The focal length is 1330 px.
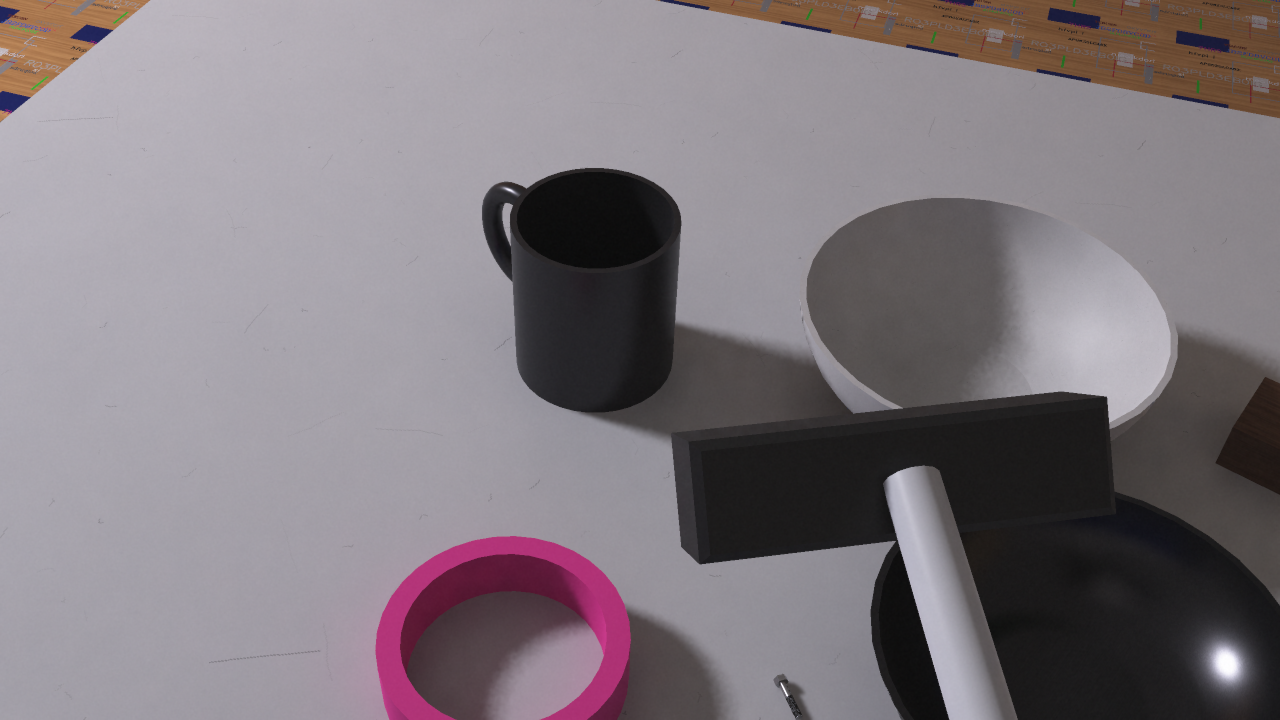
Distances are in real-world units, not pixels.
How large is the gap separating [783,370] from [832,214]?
0.13m

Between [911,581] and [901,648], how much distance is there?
24.9cm

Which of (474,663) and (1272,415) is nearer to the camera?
(474,663)

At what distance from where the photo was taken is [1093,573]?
0.53 meters

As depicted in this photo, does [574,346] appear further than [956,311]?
No

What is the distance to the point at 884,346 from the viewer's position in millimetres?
639

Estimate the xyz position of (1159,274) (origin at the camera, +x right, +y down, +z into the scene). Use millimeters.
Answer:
(271, -45, 694)

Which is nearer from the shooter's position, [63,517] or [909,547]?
[909,547]

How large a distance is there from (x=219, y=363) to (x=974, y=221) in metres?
0.37

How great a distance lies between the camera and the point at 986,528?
27.7 centimetres

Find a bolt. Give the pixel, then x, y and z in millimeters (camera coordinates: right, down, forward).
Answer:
(788,695), at (56, 126, 500)

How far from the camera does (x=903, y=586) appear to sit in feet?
1.67

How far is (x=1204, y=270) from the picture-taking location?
0.70 m

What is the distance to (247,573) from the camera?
538 mm

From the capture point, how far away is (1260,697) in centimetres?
48.3

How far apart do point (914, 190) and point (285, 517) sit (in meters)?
0.39

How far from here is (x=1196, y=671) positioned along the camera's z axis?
19.88 inches

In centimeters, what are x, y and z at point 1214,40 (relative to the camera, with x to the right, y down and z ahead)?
(105.7, -58.8, 244.7)
